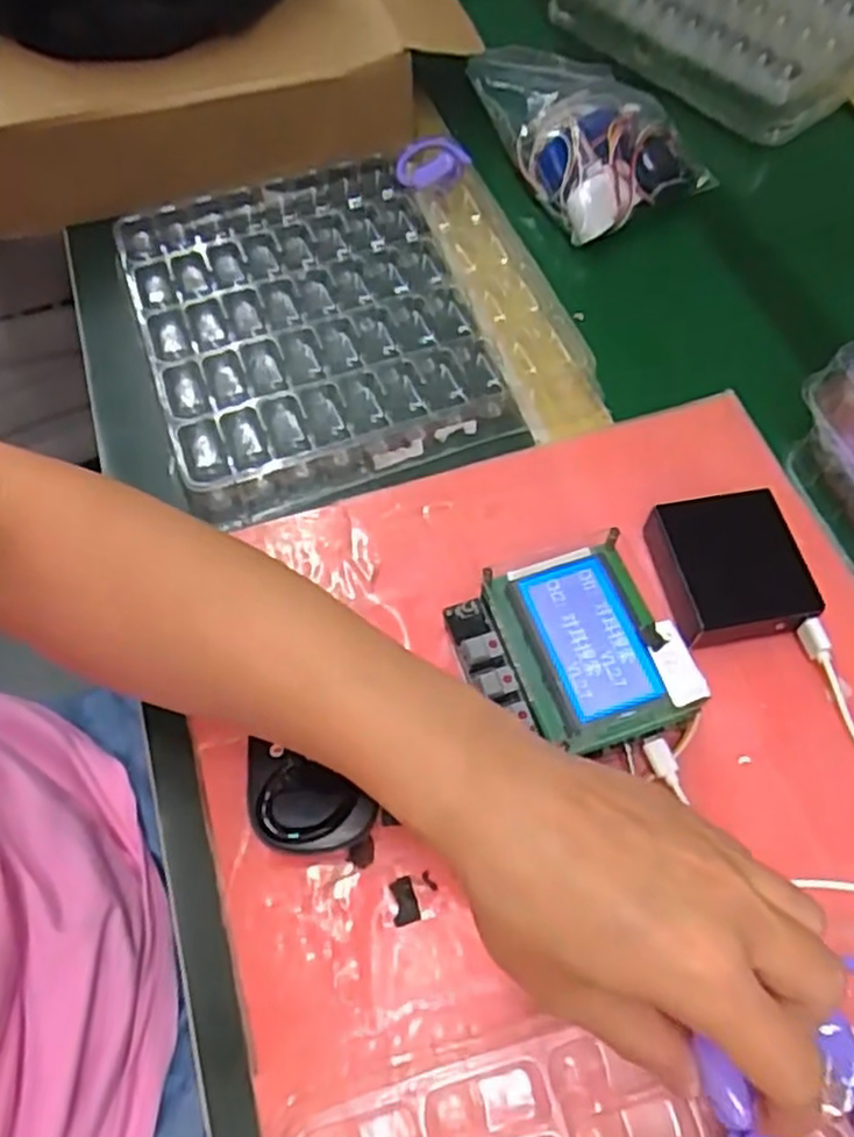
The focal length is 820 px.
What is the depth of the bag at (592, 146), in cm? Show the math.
Edges: (491, 49), (615, 232)
True span ≈ 16.3 cm
Span in pixels = √((615 − 491)² + (232 − 49)²) = 221 px
Distance = focal length × true span ÷ span in pixels = 820 × 16.3 ÷ 221 = 60.5 cm
